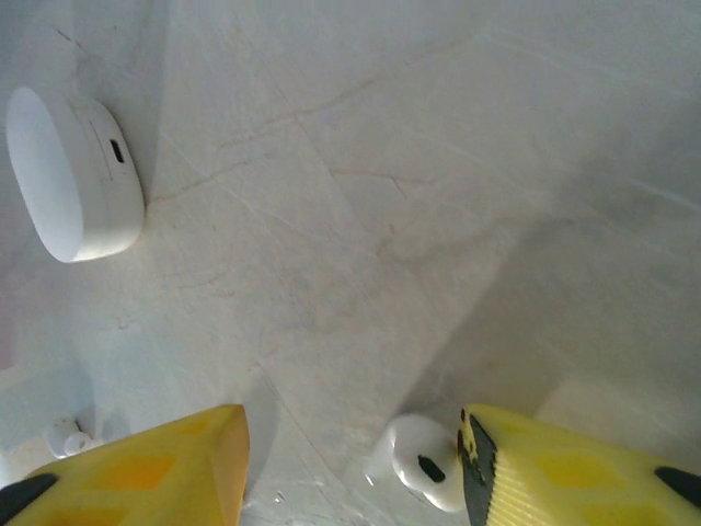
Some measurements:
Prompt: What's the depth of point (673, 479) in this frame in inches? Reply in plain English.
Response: The camera depth at point (673, 479) is 2.4 inches.

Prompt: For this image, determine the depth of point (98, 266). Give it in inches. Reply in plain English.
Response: The range from the camera to point (98, 266) is 7.3 inches.

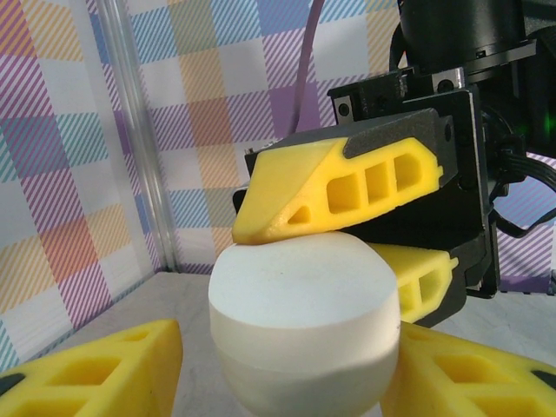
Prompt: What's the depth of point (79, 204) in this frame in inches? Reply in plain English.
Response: The camera depth at point (79, 204) is 23.6 inches.

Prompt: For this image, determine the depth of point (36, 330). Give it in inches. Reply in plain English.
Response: The range from the camera to point (36, 330) is 20.5 inches.

